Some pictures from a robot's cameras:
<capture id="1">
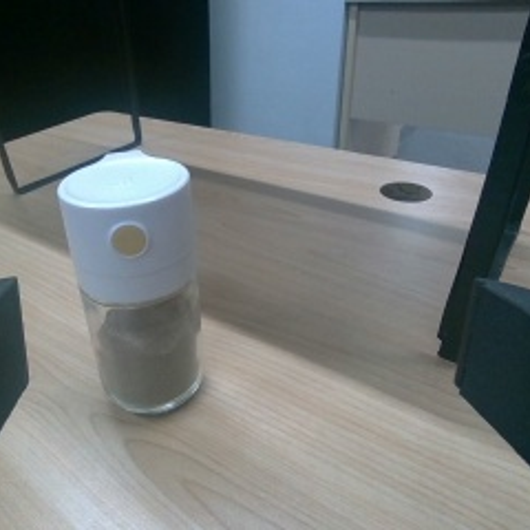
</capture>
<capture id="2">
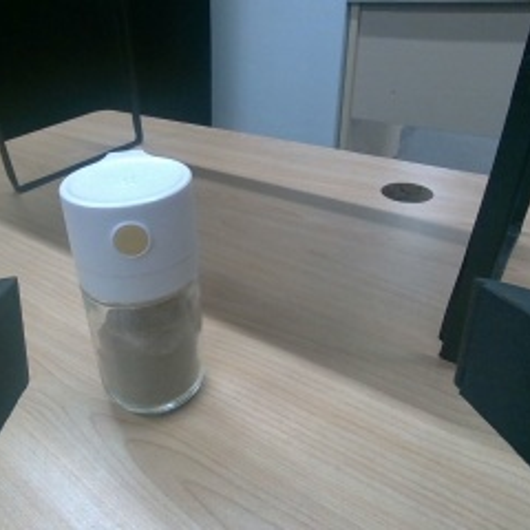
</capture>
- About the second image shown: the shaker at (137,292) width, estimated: 6.7 cm
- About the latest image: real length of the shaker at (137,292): 16.8 cm
